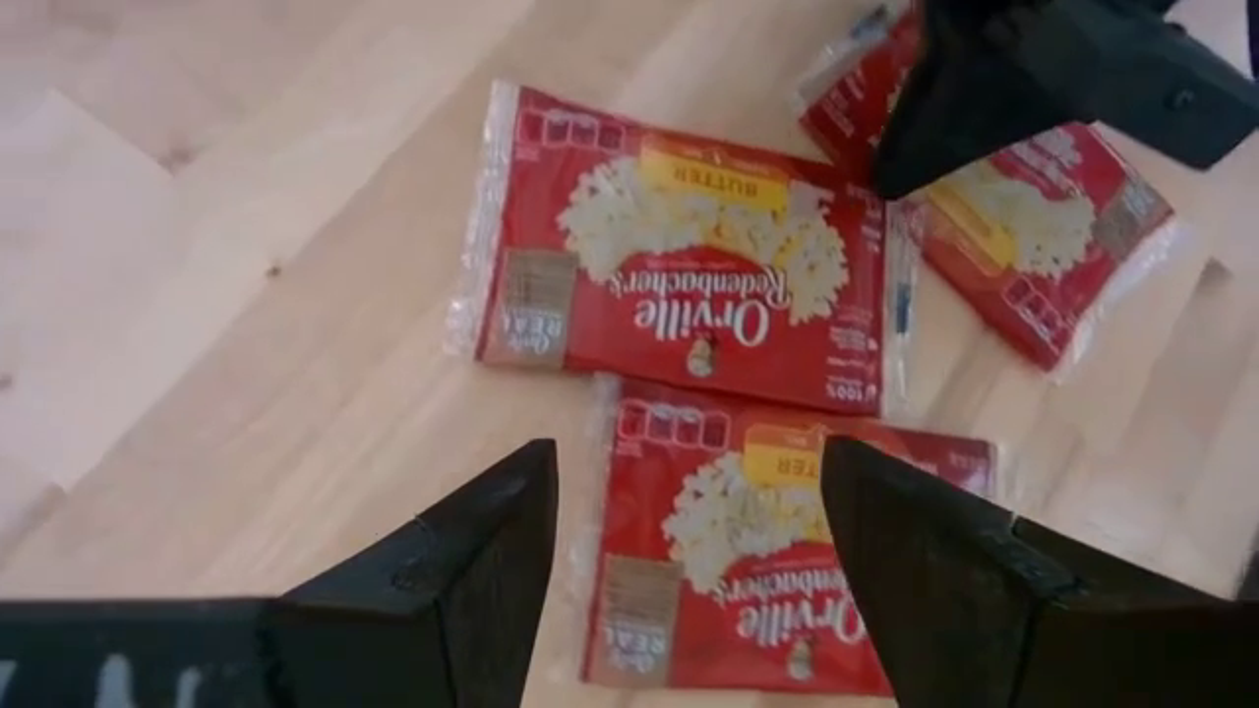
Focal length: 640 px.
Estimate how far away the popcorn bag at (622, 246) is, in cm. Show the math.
Physical size ≈ 17.5 cm
Edge pixels: (473, 219), (895, 296)
Size in the image = sqrt((895 - 473)^2 + (296 - 219)^2) = 429 px
Depth = focal length * physical size / size in the image = 640 * 17.5 / 429 = 26.1 cm
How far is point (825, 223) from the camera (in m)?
0.262
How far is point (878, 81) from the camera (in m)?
0.279
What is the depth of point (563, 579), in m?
0.230
